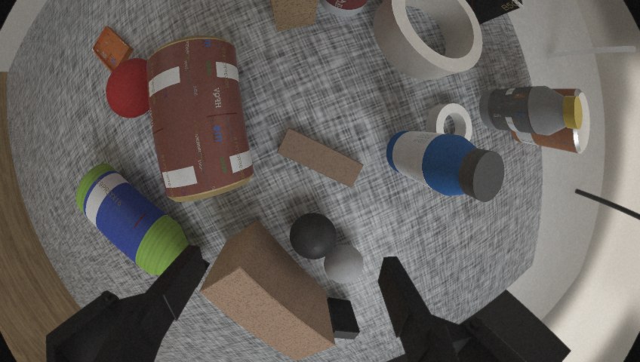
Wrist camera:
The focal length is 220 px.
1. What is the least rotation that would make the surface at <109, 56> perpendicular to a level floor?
89°.
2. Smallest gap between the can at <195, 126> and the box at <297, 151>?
0.9 inches.
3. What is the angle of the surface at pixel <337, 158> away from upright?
90°.
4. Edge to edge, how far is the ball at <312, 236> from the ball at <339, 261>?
0.2 inches.
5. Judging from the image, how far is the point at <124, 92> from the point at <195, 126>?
3.6 inches.
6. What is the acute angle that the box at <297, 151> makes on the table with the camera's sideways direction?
27°.
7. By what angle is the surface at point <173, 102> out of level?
2°.
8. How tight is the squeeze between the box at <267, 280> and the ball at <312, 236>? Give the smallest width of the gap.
0.7 inches.
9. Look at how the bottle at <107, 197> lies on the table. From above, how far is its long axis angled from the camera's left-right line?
36°.
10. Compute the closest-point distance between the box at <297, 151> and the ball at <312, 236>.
1.3 inches.
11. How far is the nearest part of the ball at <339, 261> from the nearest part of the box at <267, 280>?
0.9 inches.
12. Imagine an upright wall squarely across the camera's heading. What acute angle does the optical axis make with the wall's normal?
75°.
